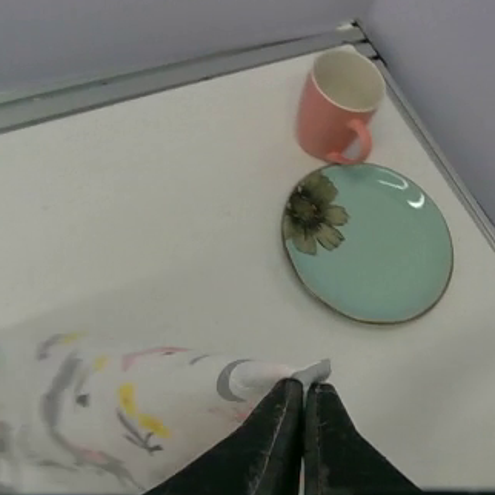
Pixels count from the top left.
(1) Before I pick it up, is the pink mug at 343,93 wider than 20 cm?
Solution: No.
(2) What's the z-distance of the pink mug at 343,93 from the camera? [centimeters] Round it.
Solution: 67 cm.
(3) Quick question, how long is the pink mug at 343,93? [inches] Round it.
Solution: 5 in.
